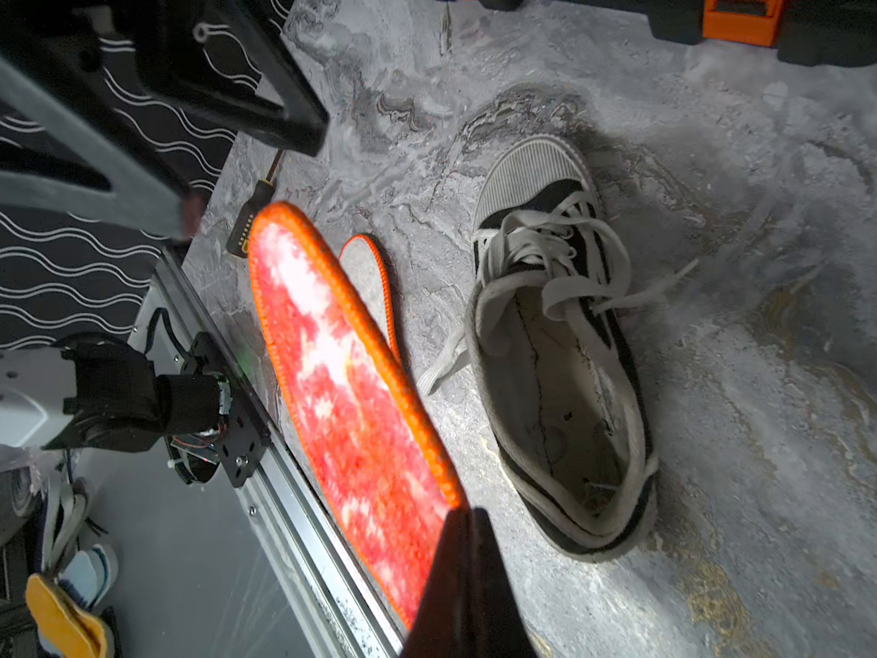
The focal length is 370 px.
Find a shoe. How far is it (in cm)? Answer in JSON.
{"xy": [557, 364], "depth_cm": 23.4}
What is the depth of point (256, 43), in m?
0.137
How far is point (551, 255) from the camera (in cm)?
18.6
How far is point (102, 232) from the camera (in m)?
0.521
